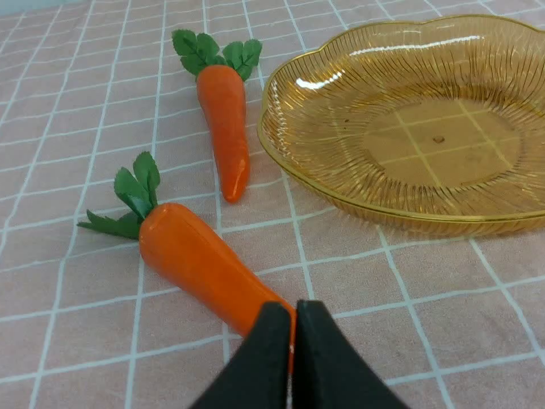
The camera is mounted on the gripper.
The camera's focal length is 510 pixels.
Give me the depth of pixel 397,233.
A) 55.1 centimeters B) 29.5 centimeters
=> B) 29.5 centimeters
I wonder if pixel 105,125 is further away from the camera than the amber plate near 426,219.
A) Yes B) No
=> A) Yes
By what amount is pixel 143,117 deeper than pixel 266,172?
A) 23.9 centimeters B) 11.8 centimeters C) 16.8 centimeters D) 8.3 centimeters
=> D) 8.3 centimeters
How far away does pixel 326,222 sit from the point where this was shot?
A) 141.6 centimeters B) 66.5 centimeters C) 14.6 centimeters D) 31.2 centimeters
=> D) 31.2 centimeters
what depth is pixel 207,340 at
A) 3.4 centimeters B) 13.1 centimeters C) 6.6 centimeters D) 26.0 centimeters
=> D) 26.0 centimeters
